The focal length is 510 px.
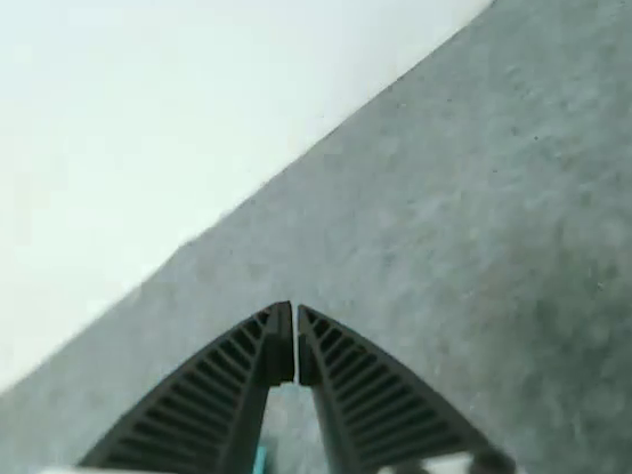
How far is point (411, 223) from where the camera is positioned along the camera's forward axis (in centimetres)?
40.8

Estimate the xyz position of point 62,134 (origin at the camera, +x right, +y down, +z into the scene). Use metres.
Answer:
(-0.211, -0.086, 0.432)

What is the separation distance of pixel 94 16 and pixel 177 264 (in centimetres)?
24.1

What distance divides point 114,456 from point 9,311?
0.511m

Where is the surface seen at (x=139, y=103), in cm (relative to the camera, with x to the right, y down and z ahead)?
(-15.1, -11.4, 44.1)

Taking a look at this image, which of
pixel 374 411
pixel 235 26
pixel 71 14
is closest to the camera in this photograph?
pixel 374 411

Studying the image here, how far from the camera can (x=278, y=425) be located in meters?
0.369

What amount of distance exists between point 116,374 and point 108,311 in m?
0.086

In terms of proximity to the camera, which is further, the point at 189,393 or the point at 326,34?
the point at 326,34

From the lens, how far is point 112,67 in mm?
416

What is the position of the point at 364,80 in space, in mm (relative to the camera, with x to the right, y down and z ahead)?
(48, -156, 510)

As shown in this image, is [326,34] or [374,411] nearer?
[374,411]

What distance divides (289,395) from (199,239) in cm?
21.9

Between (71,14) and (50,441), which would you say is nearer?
(71,14)

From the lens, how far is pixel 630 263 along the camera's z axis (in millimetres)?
308

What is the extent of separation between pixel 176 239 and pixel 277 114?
16.7 centimetres

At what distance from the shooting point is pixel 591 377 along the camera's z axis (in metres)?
0.287

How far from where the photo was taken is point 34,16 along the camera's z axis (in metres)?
0.374

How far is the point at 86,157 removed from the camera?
45.1 centimetres

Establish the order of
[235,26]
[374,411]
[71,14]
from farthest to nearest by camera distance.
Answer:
[235,26] → [71,14] → [374,411]

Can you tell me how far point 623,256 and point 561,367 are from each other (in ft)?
0.260

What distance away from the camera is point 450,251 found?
376 millimetres

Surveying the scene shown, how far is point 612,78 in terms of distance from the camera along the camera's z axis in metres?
0.387
